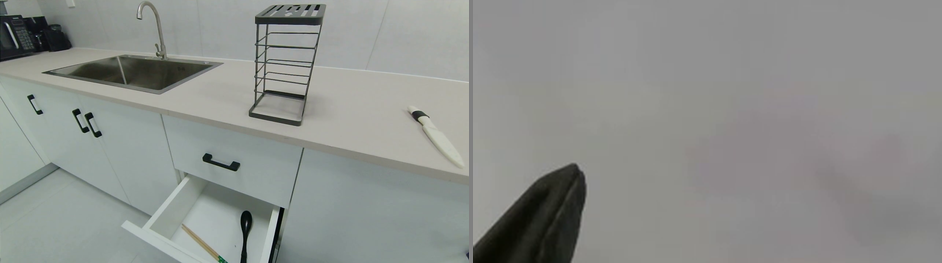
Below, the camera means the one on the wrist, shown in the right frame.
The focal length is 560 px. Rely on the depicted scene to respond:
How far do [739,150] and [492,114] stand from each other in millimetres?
151

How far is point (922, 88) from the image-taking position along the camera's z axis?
0.20 meters

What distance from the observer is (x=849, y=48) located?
0.21m

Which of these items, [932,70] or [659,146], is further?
[659,146]

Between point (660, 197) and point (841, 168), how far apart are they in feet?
0.35

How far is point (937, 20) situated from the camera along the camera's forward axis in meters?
0.19

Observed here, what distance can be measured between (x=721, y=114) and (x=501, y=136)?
151mm

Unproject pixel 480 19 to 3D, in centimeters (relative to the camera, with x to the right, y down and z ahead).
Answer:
(-11.0, -5.3, 28.9)

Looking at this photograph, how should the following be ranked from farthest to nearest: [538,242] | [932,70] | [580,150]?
[580,150] > [932,70] > [538,242]

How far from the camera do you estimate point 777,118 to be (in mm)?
240

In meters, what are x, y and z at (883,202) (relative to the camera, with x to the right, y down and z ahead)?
(0.077, 0.031, 0.238)

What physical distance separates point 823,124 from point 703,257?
0.12 metres

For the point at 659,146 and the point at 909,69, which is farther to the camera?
the point at 659,146

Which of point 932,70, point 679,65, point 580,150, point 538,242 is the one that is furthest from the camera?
point 580,150

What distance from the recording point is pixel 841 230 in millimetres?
256

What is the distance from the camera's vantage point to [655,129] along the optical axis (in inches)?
10.90

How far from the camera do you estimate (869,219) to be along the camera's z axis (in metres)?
0.25

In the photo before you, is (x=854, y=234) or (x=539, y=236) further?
(x=854, y=234)

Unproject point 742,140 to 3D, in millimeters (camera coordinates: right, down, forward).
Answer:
(16, 4, 255)

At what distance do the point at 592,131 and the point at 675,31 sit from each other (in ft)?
0.28

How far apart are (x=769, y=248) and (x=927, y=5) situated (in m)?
0.15

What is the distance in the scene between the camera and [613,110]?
0.929 feet

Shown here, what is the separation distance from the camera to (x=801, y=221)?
265 mm
